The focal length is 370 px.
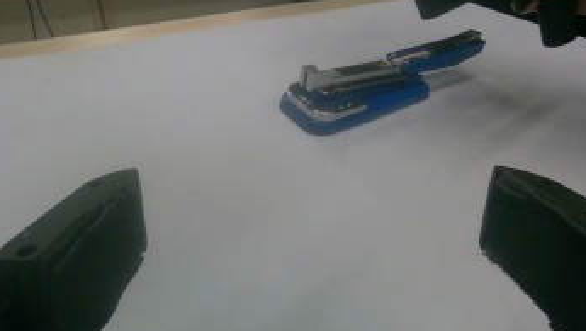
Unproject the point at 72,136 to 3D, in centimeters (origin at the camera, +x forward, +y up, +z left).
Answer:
(24.4, 2.0, 15.2)

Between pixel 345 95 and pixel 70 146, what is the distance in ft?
0.65

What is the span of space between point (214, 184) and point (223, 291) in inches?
2.86

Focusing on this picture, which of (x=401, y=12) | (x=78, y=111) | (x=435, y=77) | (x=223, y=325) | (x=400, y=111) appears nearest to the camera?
(x=223, y=325)

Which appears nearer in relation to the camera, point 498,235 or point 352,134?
point 498,235

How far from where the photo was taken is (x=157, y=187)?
0.21 meters

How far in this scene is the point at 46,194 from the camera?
202mm

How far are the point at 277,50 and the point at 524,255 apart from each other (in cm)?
34.5

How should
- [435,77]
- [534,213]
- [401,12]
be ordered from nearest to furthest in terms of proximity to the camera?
[534,213], [435,77], [401,12]

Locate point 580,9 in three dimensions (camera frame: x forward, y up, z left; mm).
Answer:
(285, 118, -216)

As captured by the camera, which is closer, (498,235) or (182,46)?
(498,235)

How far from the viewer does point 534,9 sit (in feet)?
0.96

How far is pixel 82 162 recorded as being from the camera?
22.5 centimetres

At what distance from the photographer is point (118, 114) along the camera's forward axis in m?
0.27

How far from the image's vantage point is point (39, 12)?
1.16m

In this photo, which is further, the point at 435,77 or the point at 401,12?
the point at 401,12

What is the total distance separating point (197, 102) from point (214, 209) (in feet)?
0.39

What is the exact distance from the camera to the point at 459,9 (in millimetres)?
567

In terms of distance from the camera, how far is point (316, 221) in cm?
20.8

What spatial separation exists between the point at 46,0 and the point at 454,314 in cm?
146.2

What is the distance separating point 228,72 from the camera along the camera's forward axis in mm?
338

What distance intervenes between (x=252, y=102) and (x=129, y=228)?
229mm

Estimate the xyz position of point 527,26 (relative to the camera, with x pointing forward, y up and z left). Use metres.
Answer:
(0.529, 0.197, -0.330)
